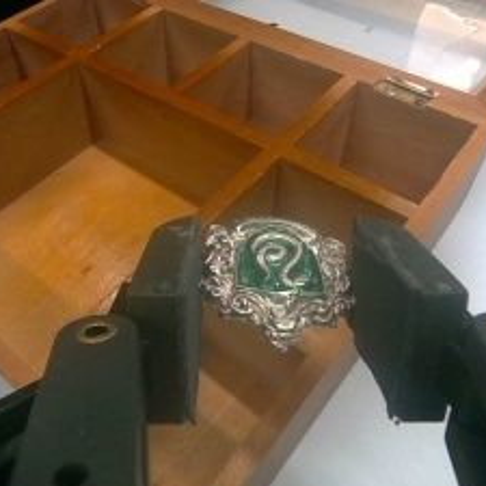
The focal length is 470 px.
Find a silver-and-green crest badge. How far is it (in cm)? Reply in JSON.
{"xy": [277, 284], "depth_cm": 9.0}
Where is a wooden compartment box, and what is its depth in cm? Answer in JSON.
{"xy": [57, 232], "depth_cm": 23.5}
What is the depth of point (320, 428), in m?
0.175
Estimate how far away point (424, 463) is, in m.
0.166
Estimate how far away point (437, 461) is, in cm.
16.6
